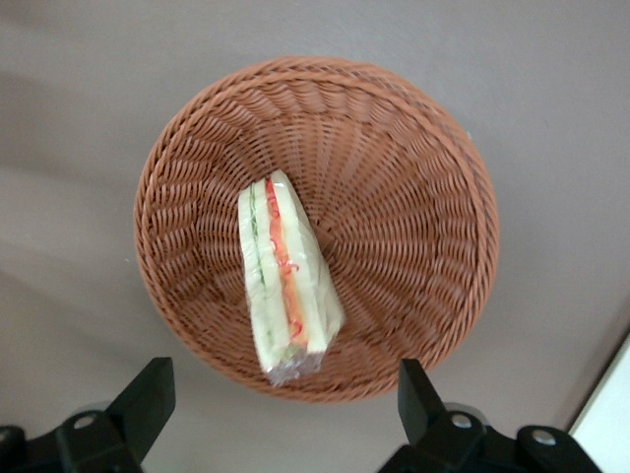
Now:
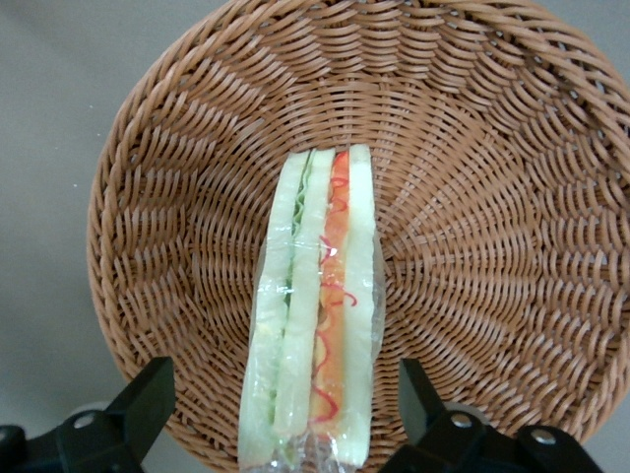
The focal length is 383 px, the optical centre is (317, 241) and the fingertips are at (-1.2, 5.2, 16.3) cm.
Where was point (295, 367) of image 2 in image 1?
[275, 314]
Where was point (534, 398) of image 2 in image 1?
[433, 319]
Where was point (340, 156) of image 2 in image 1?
[268, 182]
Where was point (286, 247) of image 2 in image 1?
[254, 251]
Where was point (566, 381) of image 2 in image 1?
[450, 306]
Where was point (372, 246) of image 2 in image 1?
[299, 233]
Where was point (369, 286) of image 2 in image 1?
[304, 256]
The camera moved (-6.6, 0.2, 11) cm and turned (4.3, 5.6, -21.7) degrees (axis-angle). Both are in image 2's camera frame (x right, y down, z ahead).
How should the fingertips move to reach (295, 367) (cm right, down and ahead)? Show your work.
Match in image 1: (275, 314)
Lens distortion: small
With the camera's turn undone = (275, 314) rotated by (-4.3, -5.6, 21.7) degrees = (206, 317)
Shift in x = 206 − 295 = -89 px
Pixels from centre = 206 − 317 = -111 px
Depth = (focal length × move right − pixels from centre × move ahead) / shift = (383 × (-6.6) − (-111) × 11) / (-89) = (-2527.8 − (-1221)) / (-89) = -1306.8 / (-89) = 14.7 cm
Right of the camera = (x − centre x) × depth / focal length = (295 − 317) × 14.7 / 383 = -0.8 cm
Down from the camera = (y − centre y) × depth / focal length = (367 − 241) × 14.7 / 383 = 4.8 cm
Offset = (right, down, depth) − fingertips = (-0.8, 4.8, 14.7) − (-1.2, 5.2, 16.3) = (0.4, -0.4, -1.6) cm
Is that point where the fingertips would close? yes
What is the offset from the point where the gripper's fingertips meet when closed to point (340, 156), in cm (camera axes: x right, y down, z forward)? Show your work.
Match in image 1: (268, 182)
Lens distortion: small
With the camera's turn undone = (268, 182) rotated by (-4.3, -5.6, 21.7) degrees = (251, 189)
Shift in x = 251 − 340 = -89 px
Pixels from centre = 251 − 317 = -66 px
Depth = (focal length × move right − pixels from centre × move ahead) / shift = (383 × (-6.6) − (-66) × 11) / (-89) = (-2527.8 − (-726)) / (-89) = -1801.8 / (-89) = 20.2 cm
Right of the camera = (x − centre x) × depth / focal length = (340 − 317) × 20.2 / 383 = 1.2 cm
Down from the camera = (y − centre y) × depth / focal length = (156 − 241) × 20.2 / 383 = -4.5 cm
Offset = (right, down, depth) − fingertips = (1.2, -4.5, 20.2) − (-1.2, 5.2, 16.3) = (2.4, -9.7, 3.9) cm
Is that point where the fingertips would close? no
